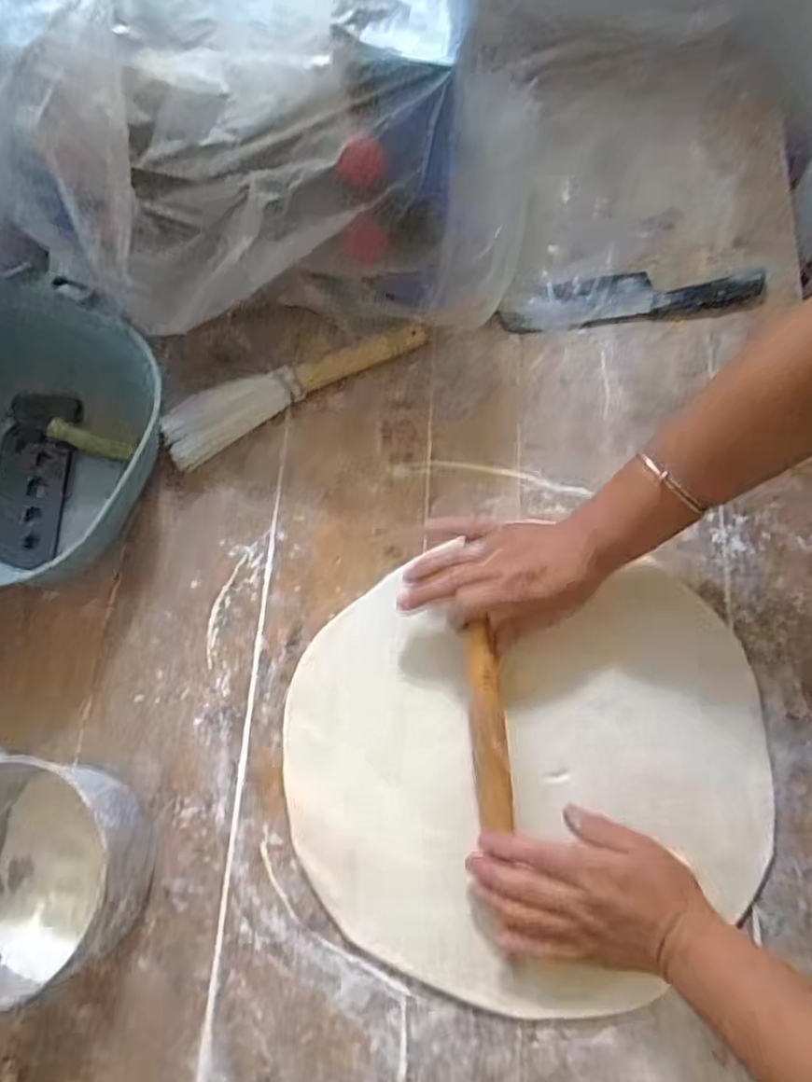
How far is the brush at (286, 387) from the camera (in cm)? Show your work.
Opposite edges: (173, 461), (423, 326)
True span across the view ≈ 25.7 cm
Apparent span = √((423 − 173)² + (461 − 326)²) = 284 px
Focal length ≈ 690 px
Depth = focal length × true span ÷ apparent span = 690 × 25.7 ÷ 284 = 62.4 cm
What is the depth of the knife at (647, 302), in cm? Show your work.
Opposite edges: (497, 312), (765, 284)
True span across the view ≈ 25.9 cm
Apparent span = √((765 − 497)² + (312 − 284)²) = 269 px
Depth = focal length × true span ÷ apparent span = 690 × 25.9 ÷ 269 = 66.4 cm
